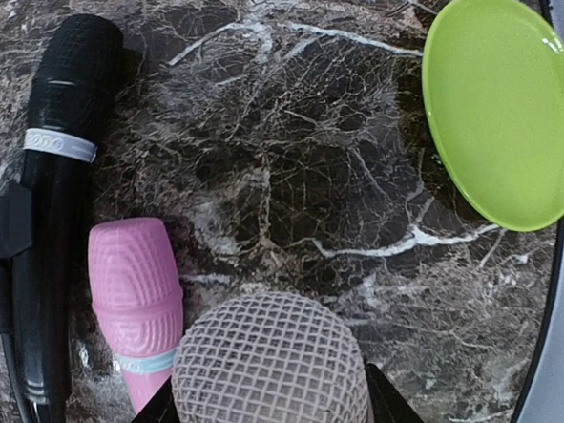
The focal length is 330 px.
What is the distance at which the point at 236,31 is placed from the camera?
15.8cm

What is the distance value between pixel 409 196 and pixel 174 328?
140 mm

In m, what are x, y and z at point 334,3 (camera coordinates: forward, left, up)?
(0.160, -0.031, 0.119)

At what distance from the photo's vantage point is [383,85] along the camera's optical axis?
0.544 feet

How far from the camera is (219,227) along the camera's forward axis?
0.167 metres

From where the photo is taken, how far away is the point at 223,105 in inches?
6.36

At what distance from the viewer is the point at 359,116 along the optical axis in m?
0.166

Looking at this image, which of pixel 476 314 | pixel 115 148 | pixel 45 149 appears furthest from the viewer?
pixel 476 314

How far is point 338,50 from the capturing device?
163mm

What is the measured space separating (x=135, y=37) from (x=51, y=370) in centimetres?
18.7

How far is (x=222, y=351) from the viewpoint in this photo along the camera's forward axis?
6.6 cm

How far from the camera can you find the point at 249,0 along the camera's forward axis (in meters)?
0.157

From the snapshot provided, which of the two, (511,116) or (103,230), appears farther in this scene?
(511,116)

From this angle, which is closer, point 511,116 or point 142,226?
point 142,226

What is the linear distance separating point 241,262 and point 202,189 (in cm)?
4.3

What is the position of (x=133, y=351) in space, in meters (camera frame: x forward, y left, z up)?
(0.128, 0.067, -0.063)

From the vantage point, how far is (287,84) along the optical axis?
0.163 meters

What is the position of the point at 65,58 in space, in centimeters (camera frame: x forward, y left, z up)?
(11.4, 9.7, 6.9)

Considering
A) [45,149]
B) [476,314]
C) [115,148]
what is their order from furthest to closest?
[476,314] → [115,148] → [45,149]

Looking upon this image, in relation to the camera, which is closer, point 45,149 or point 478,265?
point 45,149

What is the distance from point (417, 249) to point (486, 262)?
54 millimetres

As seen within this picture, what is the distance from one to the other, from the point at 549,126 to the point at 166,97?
242mm
